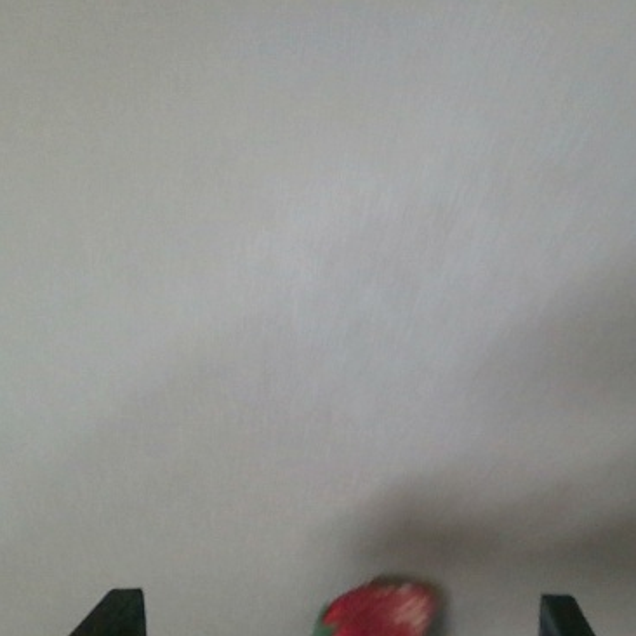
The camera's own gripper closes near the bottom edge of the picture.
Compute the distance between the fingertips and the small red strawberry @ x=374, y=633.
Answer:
My estimate: 4.2 cm.
